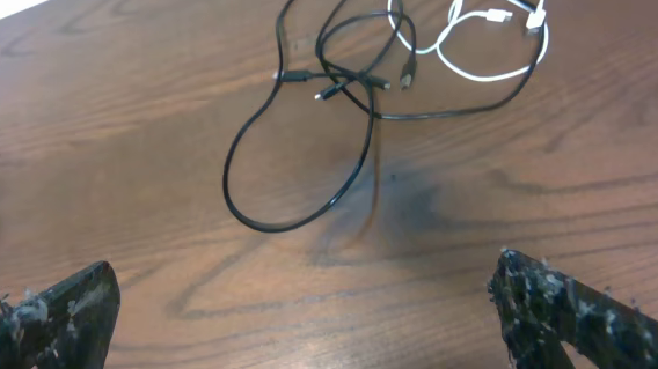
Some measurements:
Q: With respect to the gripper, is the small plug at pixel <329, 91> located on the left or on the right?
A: Right
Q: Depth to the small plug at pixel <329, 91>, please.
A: Roughly 0.404 metres
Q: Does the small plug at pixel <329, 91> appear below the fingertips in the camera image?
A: No
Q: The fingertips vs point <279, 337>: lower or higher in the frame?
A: Higher
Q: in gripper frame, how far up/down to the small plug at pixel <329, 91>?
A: 0.031 metres down
